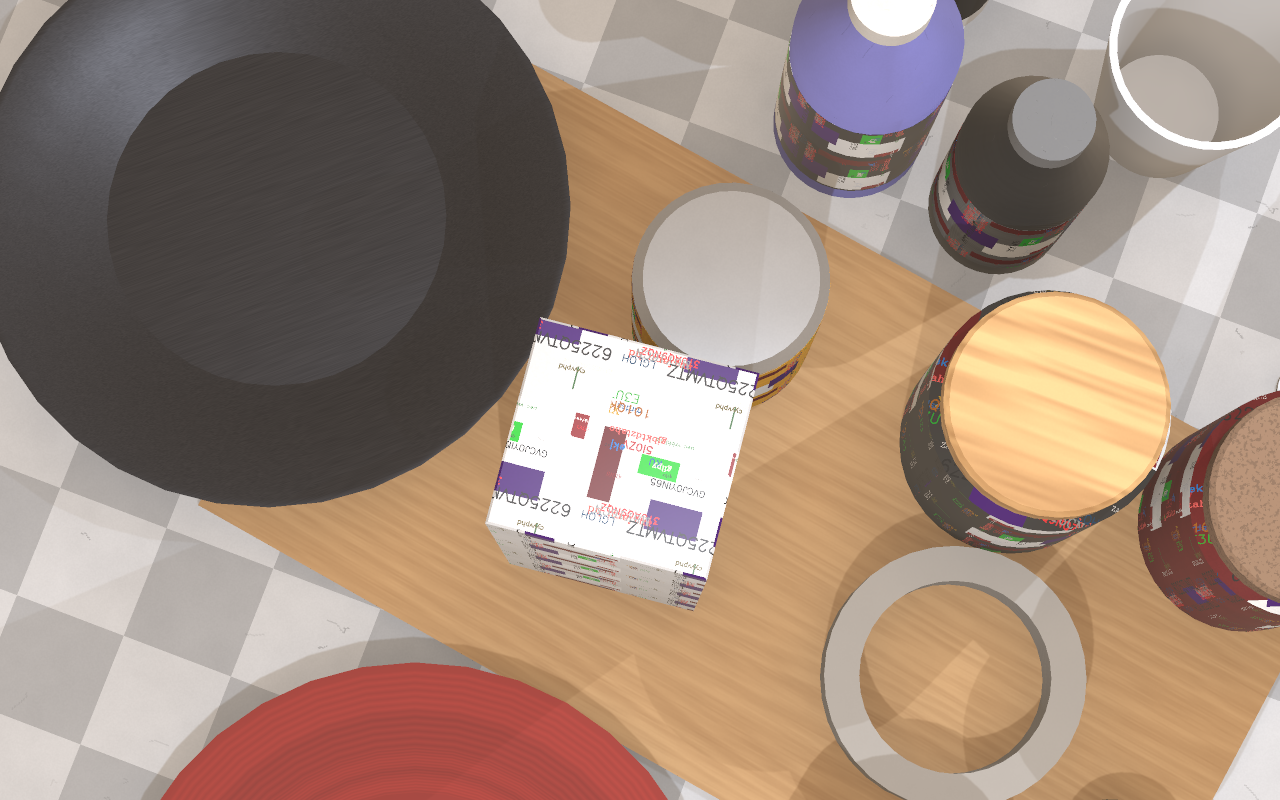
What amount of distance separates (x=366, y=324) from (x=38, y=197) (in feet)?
0.47

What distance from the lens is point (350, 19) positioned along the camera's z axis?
3.781ft

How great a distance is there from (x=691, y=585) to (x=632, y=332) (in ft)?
0.59

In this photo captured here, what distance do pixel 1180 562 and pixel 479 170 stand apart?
12.73 inches

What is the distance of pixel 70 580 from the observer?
113.5 cm

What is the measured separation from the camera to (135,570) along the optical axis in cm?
113.5

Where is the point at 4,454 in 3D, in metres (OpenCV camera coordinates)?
(-0.259, 0.022, 1.141)

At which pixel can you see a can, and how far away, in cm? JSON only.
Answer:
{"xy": [732, 282], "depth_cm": 103.7}

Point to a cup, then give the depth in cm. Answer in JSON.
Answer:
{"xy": [1189, 81], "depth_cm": 115.9}

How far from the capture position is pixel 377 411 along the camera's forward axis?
1.13 m

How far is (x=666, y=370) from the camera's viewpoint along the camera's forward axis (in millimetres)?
945

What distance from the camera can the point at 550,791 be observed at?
111.2 centimetres

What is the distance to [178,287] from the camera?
114.4cm

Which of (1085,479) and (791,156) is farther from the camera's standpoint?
(791,156)

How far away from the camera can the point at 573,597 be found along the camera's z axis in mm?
1132

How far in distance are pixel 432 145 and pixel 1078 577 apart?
31.8 centimetres

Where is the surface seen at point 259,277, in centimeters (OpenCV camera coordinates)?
(-15.6, -5.0, 114.4)

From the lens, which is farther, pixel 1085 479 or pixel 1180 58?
pixel 1180 58

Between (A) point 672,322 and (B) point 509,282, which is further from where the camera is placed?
(B) point 509,282
